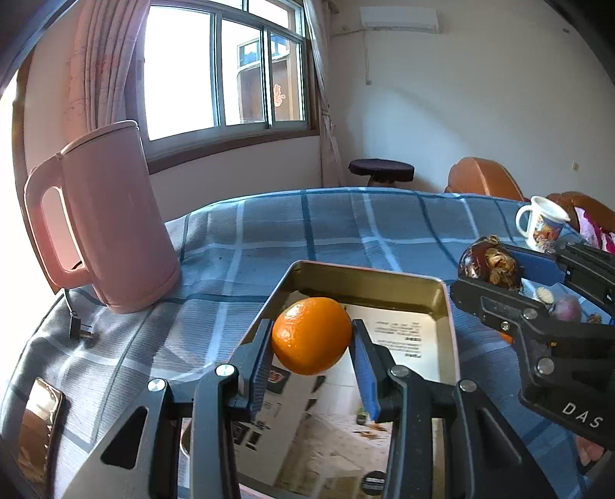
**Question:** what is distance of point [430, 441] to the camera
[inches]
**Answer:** About 1.7 in from the camera.

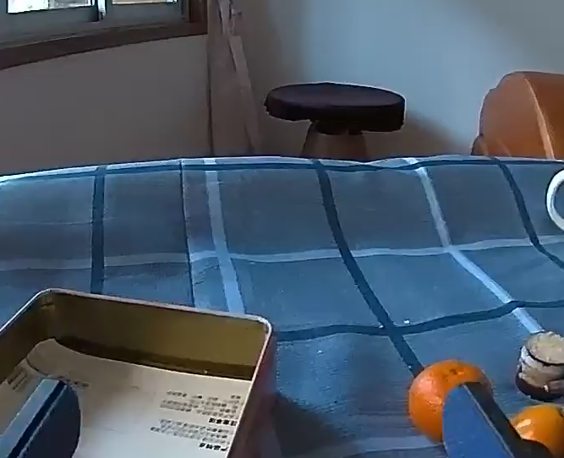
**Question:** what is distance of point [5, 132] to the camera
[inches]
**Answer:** About 52.4 in from the camera.

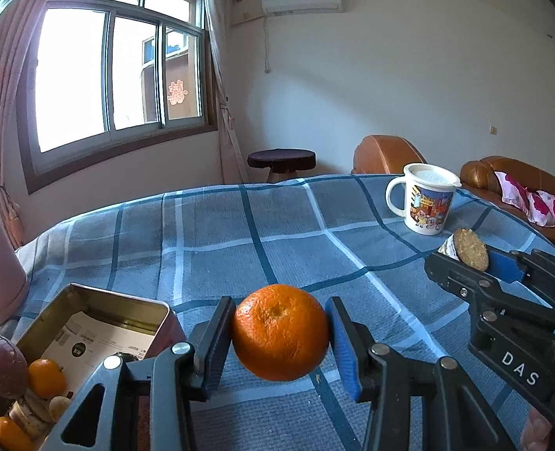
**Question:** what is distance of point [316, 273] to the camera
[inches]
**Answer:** About 10.5 in from the camera.

